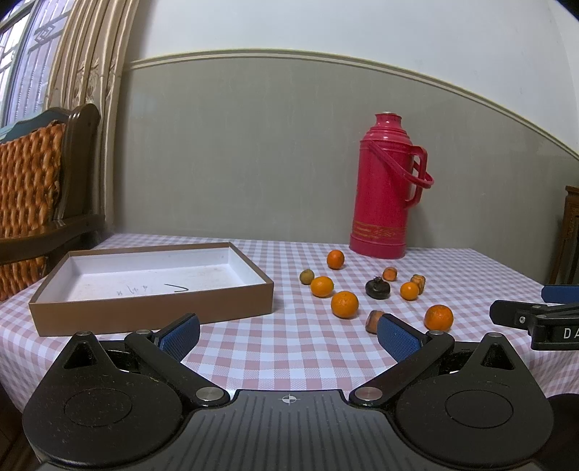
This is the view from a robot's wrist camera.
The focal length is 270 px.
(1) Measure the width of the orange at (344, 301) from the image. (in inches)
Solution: 1.5 inches
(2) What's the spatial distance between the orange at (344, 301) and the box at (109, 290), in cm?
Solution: 35.3 centimetres
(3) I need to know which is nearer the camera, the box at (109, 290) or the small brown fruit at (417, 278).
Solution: the box
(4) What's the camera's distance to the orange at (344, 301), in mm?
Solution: 348 millimetres
